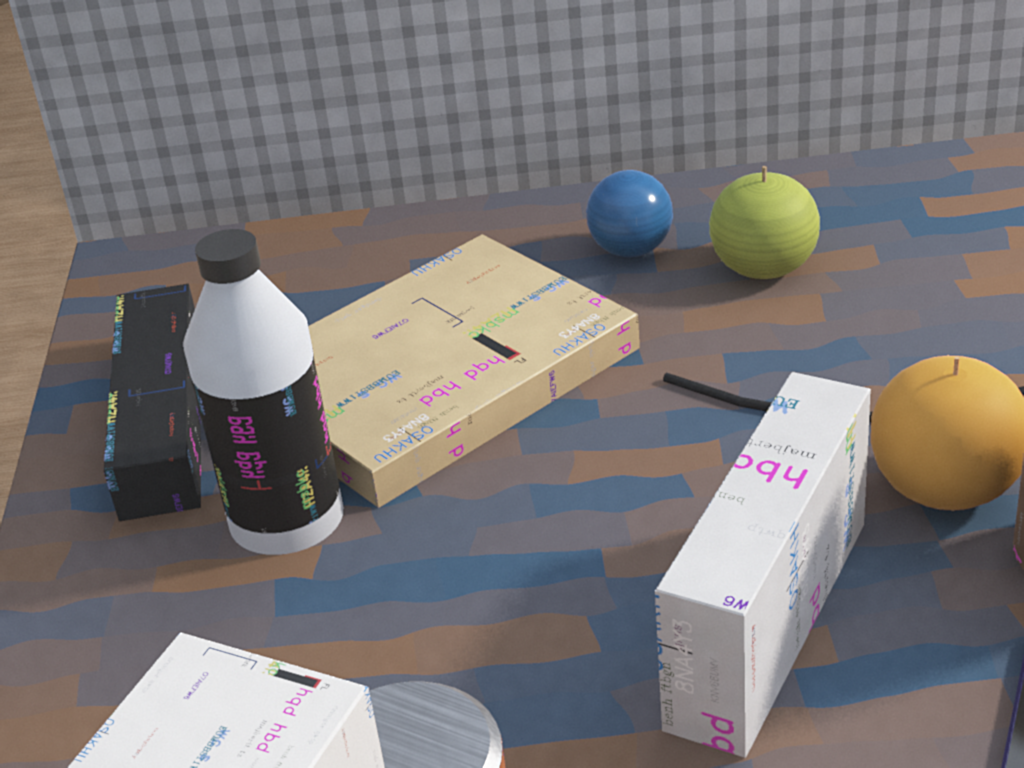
Query: Find the distance between the bottle at (x=260, y=402) and the camera.
A) 155.2 centimetres B) 81.5 centimetres C) 22.5 centimetres D) 42.8 centimetres
Result: B)
Query: Length of the straight line joining the spot at pixel (x=229, y=412) and the bottle at (x=260, y=402)?
A) 3.8 centimetres B) 1.7 centimetres
Result: B)
Query: Need to know the nearer one: the spot at pixel (x=229, y=412) or the spot at pixel (x=165, y=364).
A) the spot at pixel (x=229, y=412) B) the spot at pixel (x=165, y=364)
Result: A)
Query: Say whether the box at (x=152, y=407) sits closer to the lens than the spot at pixel (x=554, y=215) does.
A) No B) Yes
Result: B)
Query: What's the depth of the spot at pixel (x=764, y=172) in this frame?
A) 58.9 centimetres B) 101.5 centimetres
Result: B)
Query: What's the depth of the spot at pixel (x=613, y=424) in this frame?
A) 93.9 centimetres B) 134.6 centimetres
Result: A)
Query: I want to know how far the spot at pixel (x=271, y=425) is from the camera.
A) 40.2 centimetres B) 82.4 centimetres
Result: B)
